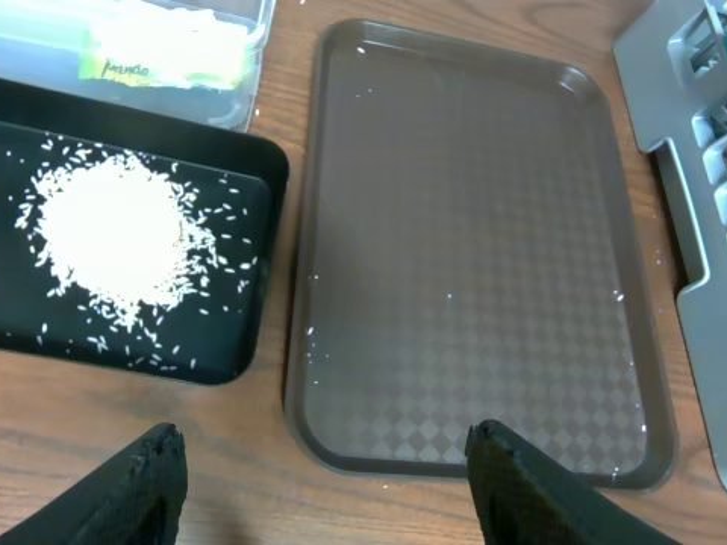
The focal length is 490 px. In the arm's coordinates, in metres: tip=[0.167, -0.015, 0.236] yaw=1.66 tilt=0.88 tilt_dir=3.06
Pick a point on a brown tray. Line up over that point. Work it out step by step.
Brown tray: at (473, 318)
Spot straight below the gripper: (242, 471)
Error right in the picture ≈ 0.172 m
Error up in the picture ≈ 0.115 m
Picture right, in the arm's axes = (cos(yaw), sin(yaw)) = (cos(1.66), sin(1.66)) = (-0.089, 0.996)
Picture up, in the arm's axes = (-sin(yaw), cos(yaw)) = (-0.996, -0.089)
Move = error right × picture right + error up × picture up = 0.172 × (-0.089, 0.996) + 0.115 × (-0.996, -0.089) = (-0.130, 0.161) m
Goal = tip + move = (0.167, -0.015) + (-0.130, 0.161) = (0.037, 0.146) m
Distance to move = √((-0.130)² + 0.161²) = 0.207 m
Already lined up (within 0.02 m)? 0.207 ≥ 0.02, so no
